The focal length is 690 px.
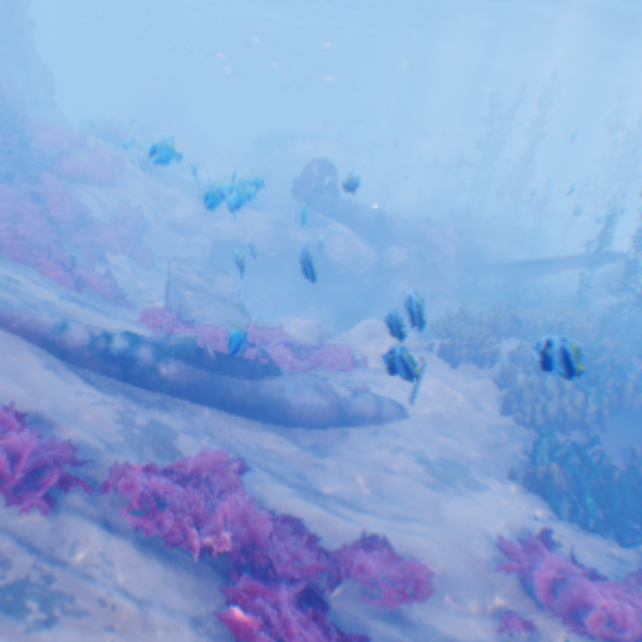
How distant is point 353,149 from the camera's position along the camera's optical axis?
5021 cm

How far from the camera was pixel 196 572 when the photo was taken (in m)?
7.52

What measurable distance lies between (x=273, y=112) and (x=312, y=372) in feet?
182

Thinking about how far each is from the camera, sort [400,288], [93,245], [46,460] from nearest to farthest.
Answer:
[46,460] → [93,245] → [400,288]

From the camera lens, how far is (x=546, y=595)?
915cm

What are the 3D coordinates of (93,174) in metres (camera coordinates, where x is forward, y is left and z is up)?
(24.71, 8.60, 5.49)

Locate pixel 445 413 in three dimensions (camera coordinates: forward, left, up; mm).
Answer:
(14563, -2350, -1869)

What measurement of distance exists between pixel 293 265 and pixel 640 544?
57.2 feet

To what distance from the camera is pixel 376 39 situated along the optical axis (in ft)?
235

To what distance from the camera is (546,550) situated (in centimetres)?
956

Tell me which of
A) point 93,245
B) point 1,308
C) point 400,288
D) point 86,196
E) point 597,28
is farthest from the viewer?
point 597,28

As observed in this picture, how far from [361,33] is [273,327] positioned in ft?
195

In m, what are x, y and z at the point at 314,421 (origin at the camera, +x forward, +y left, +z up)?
(12.50, 0.21, -1.82)

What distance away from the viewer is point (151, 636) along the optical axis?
6.46 meters

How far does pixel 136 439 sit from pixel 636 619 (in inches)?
253

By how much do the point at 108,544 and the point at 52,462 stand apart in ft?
3.71

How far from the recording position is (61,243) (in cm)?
1731

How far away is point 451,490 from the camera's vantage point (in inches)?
455

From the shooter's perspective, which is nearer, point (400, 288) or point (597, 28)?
point (400, 288)

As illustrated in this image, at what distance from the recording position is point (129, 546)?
7.32 m

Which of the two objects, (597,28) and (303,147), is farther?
(597,28)

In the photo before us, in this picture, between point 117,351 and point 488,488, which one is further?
point 488,488

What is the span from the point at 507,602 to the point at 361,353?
7.86m
